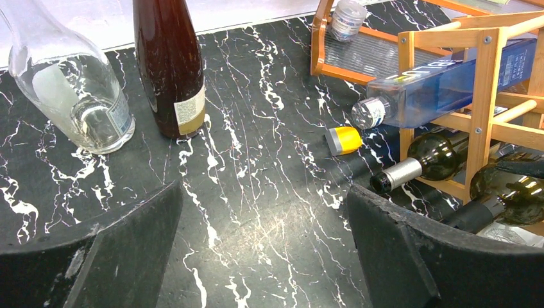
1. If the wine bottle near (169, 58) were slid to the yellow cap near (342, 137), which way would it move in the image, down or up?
Down
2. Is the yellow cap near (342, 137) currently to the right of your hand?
Yes
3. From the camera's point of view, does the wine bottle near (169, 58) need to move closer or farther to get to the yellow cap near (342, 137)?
Farther
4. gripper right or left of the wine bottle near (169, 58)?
Right
